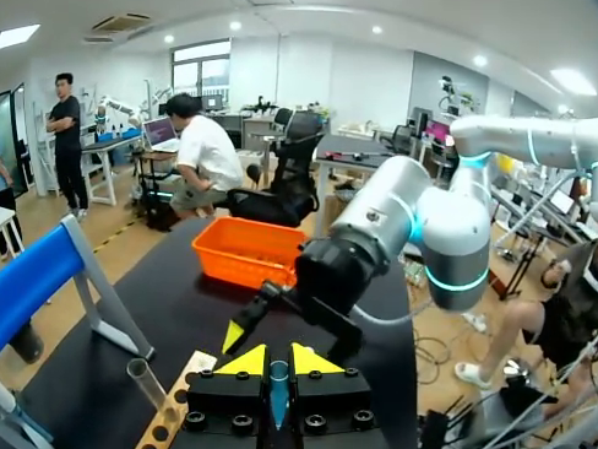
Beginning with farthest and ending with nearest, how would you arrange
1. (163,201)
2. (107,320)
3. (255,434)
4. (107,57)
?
1. (107,57)
2. (163,201)
3. (107,320)
4. (255,434)

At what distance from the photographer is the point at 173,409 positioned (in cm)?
21.9

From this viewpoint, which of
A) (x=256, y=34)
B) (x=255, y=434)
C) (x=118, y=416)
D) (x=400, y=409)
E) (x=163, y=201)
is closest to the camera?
(x=255, y=434)

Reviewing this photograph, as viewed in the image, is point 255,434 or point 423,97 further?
point 423,97

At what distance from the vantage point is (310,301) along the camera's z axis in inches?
10.93

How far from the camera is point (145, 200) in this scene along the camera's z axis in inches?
86.19

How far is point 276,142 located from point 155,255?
252.8cm

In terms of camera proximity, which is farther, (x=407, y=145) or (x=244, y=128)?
(x=407, y=145)

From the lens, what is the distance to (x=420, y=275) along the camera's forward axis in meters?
1.88

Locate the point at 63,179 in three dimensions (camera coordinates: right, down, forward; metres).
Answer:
(-2.466, -0.564, 1.887)

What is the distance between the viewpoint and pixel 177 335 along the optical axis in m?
0.42

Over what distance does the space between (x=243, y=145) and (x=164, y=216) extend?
230.6 centimetres

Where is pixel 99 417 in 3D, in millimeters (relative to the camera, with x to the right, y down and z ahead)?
(-312, 300, 232)

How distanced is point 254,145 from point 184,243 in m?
3.65

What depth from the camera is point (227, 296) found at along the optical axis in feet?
1.74

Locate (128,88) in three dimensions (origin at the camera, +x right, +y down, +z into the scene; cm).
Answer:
(-339.9, -292.3, 398.1)

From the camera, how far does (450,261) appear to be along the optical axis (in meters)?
0.28

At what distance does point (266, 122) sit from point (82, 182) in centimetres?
269.2

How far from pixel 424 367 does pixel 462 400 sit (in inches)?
12.95

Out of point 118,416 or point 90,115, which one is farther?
point 90,115

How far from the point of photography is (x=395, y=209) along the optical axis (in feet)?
1.05

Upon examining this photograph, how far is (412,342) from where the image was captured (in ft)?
1.52

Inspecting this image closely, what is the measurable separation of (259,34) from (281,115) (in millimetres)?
3362
